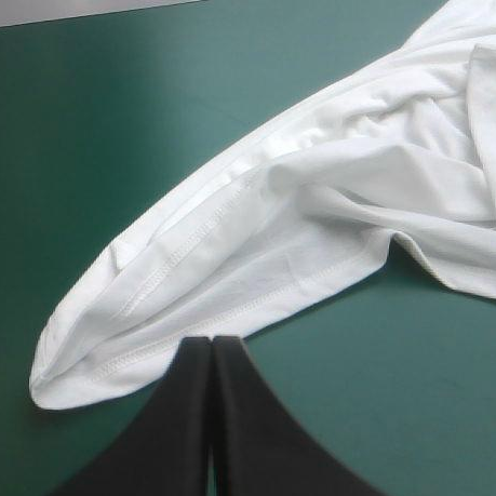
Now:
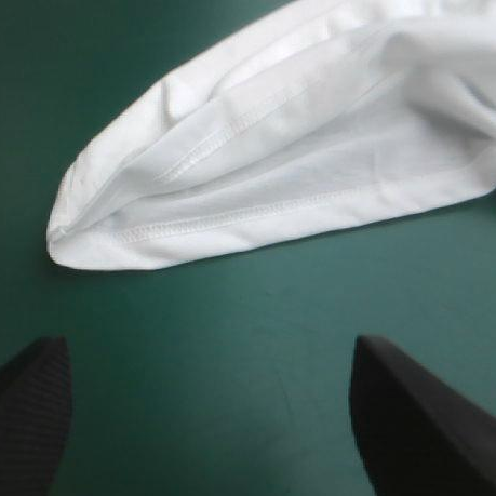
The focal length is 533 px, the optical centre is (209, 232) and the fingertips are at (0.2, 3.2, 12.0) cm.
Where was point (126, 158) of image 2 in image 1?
[85, 307]
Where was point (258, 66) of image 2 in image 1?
[181, 214]
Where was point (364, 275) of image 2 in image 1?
[304, 354]
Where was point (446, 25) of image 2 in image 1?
[309, 152]
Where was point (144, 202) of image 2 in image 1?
[109, 342]
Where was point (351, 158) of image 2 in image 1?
[270, 266]
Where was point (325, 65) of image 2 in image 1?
[228, 201]
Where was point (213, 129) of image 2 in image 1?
[153, 268]
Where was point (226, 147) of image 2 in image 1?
[166, 280]
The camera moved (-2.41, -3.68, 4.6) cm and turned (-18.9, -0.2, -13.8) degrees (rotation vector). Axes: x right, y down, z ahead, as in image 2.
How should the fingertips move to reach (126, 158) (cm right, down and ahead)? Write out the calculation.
Match in image 1: (85, 307)
Lens distortion: small
Without the rotation = (85, 307) rotated by (18.9, 0.2, 13.8) degrees = (92, 99)
Disparity in y = 99 − 158 = -59 px
Pixels from centre = 99 − 232 = -133 px
Depth = (focal length × move down − pixels from centre × move ahead) / disparity = (533 × (-3.68) − (-133) × 4.6) / (-59) = (-1961.44 − (-611.8)) / (-59) = -1349.64 / (-59) = 22.9 cm
Right of the camera = (x − centre x) × depth / focal length = (126 − 209) × 22.9 / 533 = -3.6 cm
Down from the camera = (y − centre y) × depth / focal length = (158 − 232) × 22.9 / 533 = -3.2 cm
Offset = (right, down, depth) − fingertips = (-3.6, -3.2, 22.9) − (0.2, 3.2, 12.0) = (-3.8, -6.4, 10.9) cm
Would the fingertips close on that exact spot? no
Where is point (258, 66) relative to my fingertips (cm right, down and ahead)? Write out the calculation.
Match in image 1: (181, 214)
Lens distortion: small
Without the rotation = (181, 214) rotated by (18.9, 0.2, 13.8) degrees = (209, 24)
Disparity in x = 209 − 258 = -49 px
Pixels from centre = 209 − 209 = 0 px
Depth = (focal length × move right − pixels from centre × move ahead) / disparity = (533 × (-2.41) − 0 × 4.6) / (-49) = (-1284.53 − 0) / (-49) = -1284.53 / (-49) = 26.2 cm
Right of the camera = (x − centre x) × depth / focal length = (258 − 209) × 26.2 / 533 = 2.4 cm
Down from the camera = (y − centre y) × depth / focal length = (66 − 232) × 26.2 / 533 = -8.2 cm
Offset = (right, down, depth) − fingertips = (2.4, -8.2, 26.2) − (0.2, 3.2, 12.0) = (2.2, -11.4, 14.2) cm
Would the fingertips close on that exact spot? no
